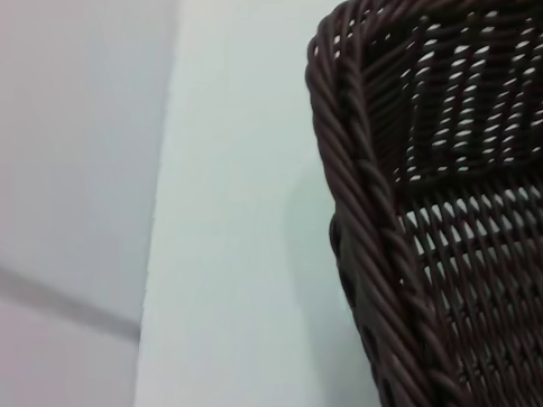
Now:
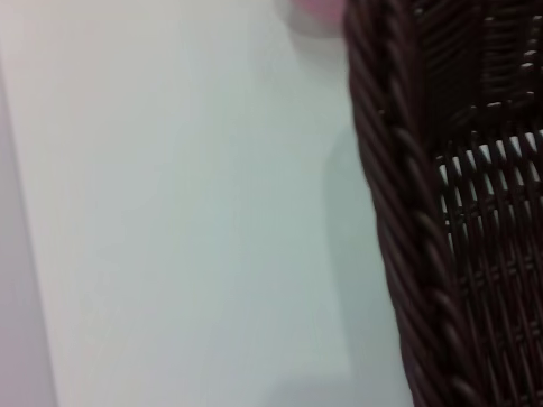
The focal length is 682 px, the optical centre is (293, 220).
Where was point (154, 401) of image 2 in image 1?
[232, 269]
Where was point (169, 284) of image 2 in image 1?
[277, 176]
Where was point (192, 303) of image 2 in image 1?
[292, 198]
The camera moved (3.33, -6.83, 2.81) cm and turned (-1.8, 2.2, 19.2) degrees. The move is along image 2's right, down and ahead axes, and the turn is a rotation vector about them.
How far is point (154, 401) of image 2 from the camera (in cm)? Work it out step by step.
Same point in image 1: (232, 269)
Lens distortion: small
Corrected for the turn = (232, 269) rotated by (1.8, -2.2, -19.2) degrees = (222, 270)
Shift in y = 270 − 401 = -131 px
Pixels from centre = 270 − 220 = 50 px
Depth = (focal length × move down − pixels from centre × move ahead) / shift = (682 × (-6.83) − 50 × 2.81) / (-131) = (-4658.06 − 140.5) / (-131) = -4798.56 / (-131) = 36.6 cm
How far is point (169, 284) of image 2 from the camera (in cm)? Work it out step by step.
Same point in image 1: (277, 176)
Lens distortion: small
Corrected for the turn = (277, 176) rotated by (1.8, -2.2, -19.2) degrees = (234, 167)
Shift in y = 167 − 284 = -117 px
Pixels from centre = 167 − 220 = -53 px
Depth = (focal length × move down − pixels from centre × move ahead) / shift = (682 × (-6.83) − (-53) × 2.81) / (-117) = (-4658.06 − (-148.93)) / (-117) = -4509.13 / (-117) = 38.5 cm
